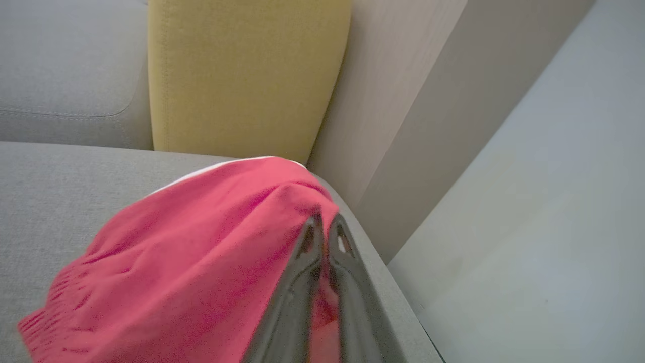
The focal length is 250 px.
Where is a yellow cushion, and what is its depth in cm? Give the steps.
Position in the image: (242, 75)
Endpoints: (148, 82), (336, 82)
Size in pixels = 336 - 148 = 188 px
Actual size ≈ 30.2 cm
Distance = focal length · actual size / size in pixels = 250 · 30.2 / 188 = 40.2 cm
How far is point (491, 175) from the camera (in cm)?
43.8
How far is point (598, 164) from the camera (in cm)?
31.6
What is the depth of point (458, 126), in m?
0.388
